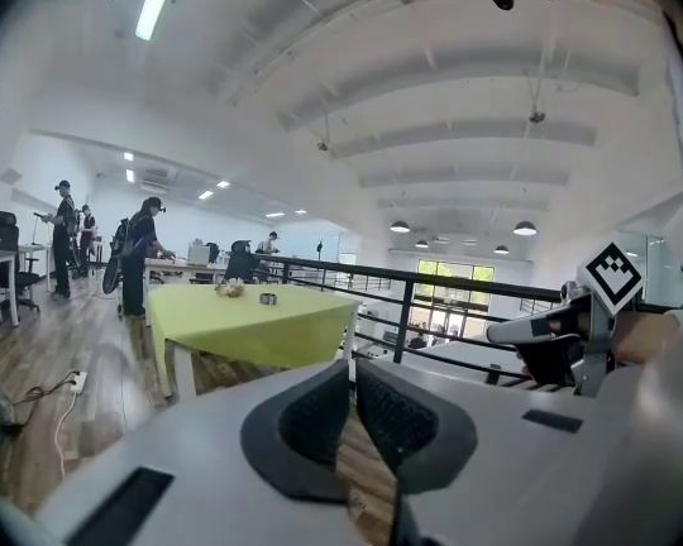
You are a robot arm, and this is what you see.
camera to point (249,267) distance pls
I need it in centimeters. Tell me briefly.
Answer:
Depth: 186 centimeters.
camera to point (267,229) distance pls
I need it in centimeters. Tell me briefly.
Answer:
Depth: 633 centimeters.
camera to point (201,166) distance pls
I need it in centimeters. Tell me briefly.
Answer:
Depth: 222 centimeters.
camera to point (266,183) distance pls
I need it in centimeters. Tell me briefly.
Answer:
Depth: 319 centimeters.
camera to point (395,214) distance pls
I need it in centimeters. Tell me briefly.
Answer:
Depth: 656 centimeters.
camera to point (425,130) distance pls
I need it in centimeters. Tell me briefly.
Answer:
Depth: 295 centimeters.
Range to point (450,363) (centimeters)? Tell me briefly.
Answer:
Point (450,363) sits about 118 centimeters away.
